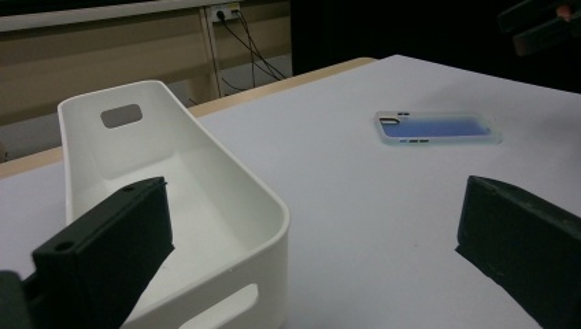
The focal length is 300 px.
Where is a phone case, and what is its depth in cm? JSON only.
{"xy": [409, 128], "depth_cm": 40.8}
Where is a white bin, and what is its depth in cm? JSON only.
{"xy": [217, 288], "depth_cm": 12.7}
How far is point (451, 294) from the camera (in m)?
0.21
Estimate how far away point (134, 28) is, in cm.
143.0
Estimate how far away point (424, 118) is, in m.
0.43
